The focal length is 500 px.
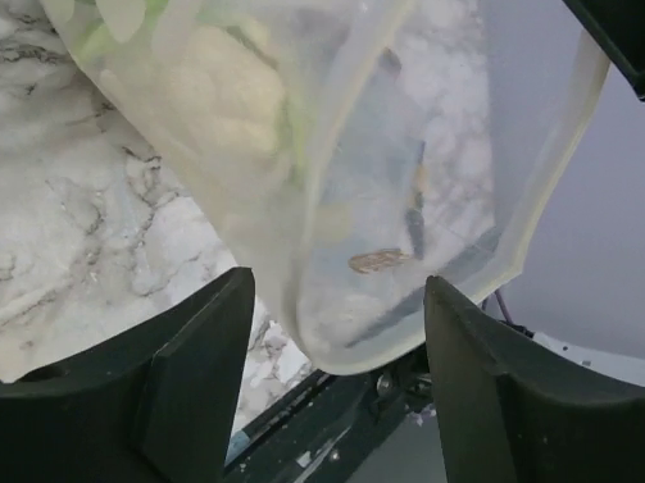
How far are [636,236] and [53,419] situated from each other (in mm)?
819

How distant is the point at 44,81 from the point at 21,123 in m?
0.03

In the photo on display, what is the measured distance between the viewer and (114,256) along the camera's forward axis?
0.33 meters

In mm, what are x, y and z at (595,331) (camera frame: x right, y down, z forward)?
(451, 148, 801)

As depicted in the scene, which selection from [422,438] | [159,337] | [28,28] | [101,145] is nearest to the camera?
[159,337]

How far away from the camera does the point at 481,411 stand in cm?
8.0

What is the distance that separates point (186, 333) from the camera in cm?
9.7

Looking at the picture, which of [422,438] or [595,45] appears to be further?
[422,438]

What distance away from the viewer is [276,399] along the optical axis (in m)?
0.46

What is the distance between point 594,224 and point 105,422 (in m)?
0.81

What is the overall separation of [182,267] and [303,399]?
19.9cm

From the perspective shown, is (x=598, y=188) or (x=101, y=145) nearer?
(x=101, y=145)

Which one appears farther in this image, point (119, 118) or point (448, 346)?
point (119, 118)

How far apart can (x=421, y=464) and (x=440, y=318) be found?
643mm

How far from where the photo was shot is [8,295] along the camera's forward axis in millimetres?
286

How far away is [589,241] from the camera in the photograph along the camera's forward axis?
0.76 metres

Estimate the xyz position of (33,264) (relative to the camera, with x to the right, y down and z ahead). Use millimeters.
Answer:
(-163, 13, 294)

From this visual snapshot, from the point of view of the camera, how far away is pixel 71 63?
0.966 feet

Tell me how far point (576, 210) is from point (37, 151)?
724mm

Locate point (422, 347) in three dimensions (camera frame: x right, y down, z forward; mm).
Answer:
(124, 131, 615)

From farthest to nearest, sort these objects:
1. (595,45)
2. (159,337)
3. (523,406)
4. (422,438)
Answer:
(422,438), (595,45), (159,337), (523,406)

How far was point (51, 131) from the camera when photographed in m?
0.29

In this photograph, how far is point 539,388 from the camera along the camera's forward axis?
0.213 ft
